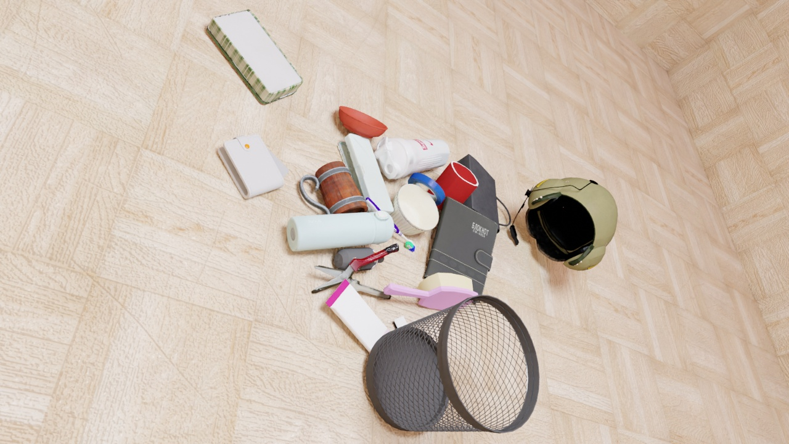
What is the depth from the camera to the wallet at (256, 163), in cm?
108.3
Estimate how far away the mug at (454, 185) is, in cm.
137.8
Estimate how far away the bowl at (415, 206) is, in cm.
127.1
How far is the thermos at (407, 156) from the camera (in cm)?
135.5
